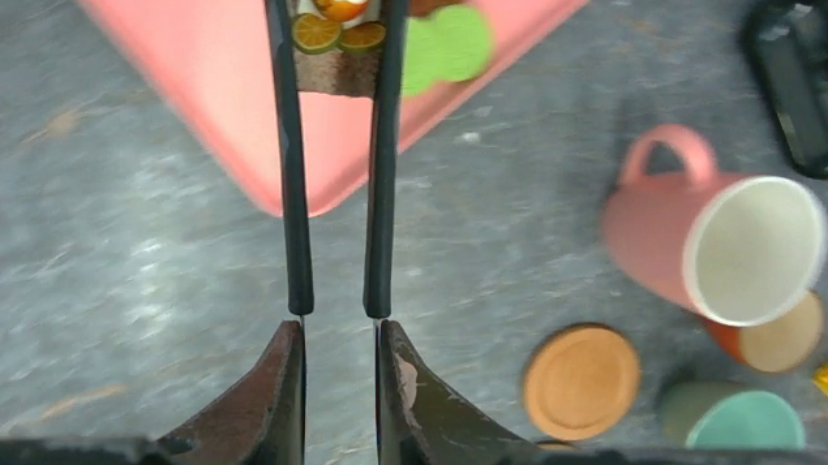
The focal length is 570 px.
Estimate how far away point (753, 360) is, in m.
0.372
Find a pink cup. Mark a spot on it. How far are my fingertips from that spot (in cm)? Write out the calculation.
Where the fingertips would meet: at (343, 331), depth ~ 14.9 cm
Pink cup: at (738, 252), depth ~ 33.6 cm
Ahead = object depth - fingertip depth = 33.6 - 14.9 = 18.7 cm
Right of the fingertips ~ 23.5 cm
Down from the fingertips ~ -2.4 cm
Total distance = sqrt(ahead**2 + right**2 + down**2) = sqrt(18.7**2 + 23.5**2 + (-2.4)**2) = 30.1 cm
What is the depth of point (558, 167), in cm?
37.6
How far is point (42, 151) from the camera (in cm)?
32.4
